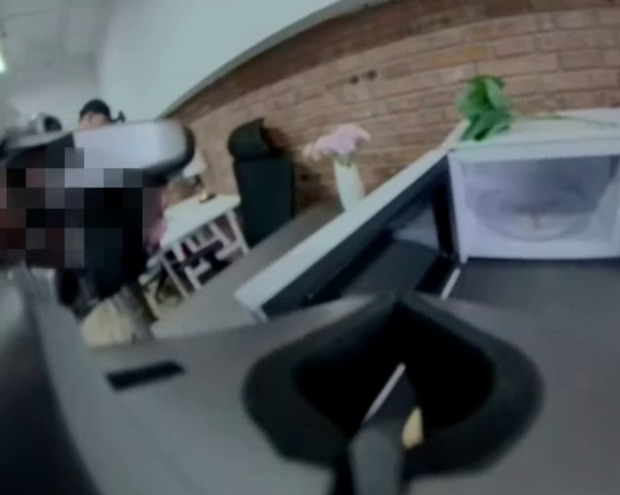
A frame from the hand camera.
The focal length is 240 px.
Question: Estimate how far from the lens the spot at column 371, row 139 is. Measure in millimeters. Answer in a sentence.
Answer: The spot at column 371, row 139 is at a depth of 789 millimeters.

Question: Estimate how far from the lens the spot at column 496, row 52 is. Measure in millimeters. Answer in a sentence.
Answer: The spot at column 496, row 52 has a depth from the camera of 367 millimeters.

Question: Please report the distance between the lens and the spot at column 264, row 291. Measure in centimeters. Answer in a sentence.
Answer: In this image, the depth of the spot at column 264, row 291 is roughly 18.7 centimeters.

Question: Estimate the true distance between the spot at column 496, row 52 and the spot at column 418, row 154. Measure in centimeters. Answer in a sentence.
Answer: The distance separating the spot at column 496, row 52 and the spot at column 418, row 154 is roughly 40.5 centimeters.

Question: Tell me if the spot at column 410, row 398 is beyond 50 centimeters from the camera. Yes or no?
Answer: no

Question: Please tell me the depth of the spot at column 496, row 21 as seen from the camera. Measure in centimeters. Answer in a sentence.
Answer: The depth of the spot at column 496, row 21 is 31.7 centimeters.

